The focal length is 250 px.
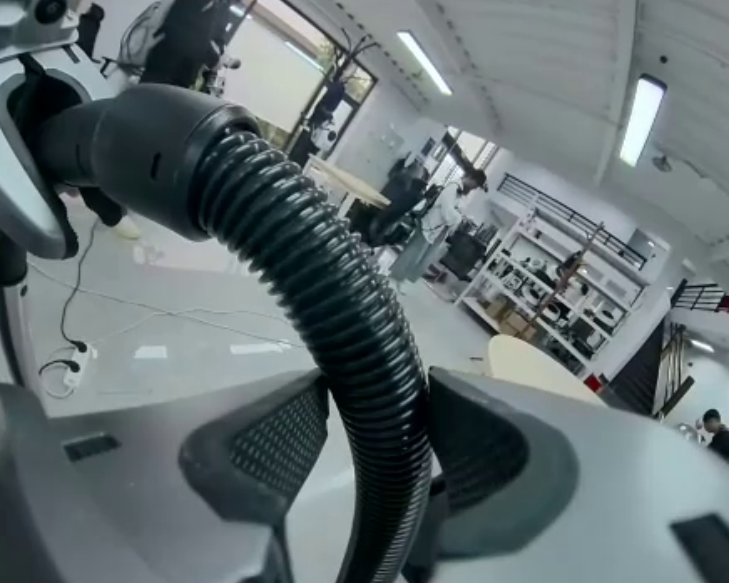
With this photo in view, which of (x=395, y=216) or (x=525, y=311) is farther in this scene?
(x=525, y=311)

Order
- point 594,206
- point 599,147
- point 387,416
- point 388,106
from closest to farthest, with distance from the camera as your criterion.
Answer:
point 387,416, point 599,147, point 388,106, point 594,206

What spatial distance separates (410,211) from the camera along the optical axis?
2.449 m

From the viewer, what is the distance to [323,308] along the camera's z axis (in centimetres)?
8.4

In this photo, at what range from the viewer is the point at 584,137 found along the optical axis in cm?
202.8

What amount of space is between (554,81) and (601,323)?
2.996 metres

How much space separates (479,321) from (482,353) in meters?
0.976

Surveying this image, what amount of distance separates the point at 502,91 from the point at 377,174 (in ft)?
9.310

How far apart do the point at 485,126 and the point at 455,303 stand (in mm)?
3074

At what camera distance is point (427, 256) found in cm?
251.3

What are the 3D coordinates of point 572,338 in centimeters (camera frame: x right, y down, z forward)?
(278.2, 74.1, 284.3)

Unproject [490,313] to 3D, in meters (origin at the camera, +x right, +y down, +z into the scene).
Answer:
(1.761, 0.346, 3.345)

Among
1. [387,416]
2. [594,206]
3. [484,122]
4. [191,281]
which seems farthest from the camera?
[594,206]

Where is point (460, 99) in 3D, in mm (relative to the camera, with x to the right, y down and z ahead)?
(1492, -2949, 3051)

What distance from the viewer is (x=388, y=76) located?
3513mm

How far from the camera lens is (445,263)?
3.586 meters

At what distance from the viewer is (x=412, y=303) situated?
2812 millimetres

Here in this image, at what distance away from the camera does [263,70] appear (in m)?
2.964

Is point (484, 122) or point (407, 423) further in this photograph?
point (484, 122)

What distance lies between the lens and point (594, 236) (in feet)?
5.190

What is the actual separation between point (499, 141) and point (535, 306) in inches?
114.69

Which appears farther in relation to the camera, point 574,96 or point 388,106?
point 388,106

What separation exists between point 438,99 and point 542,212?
2782 millimetres
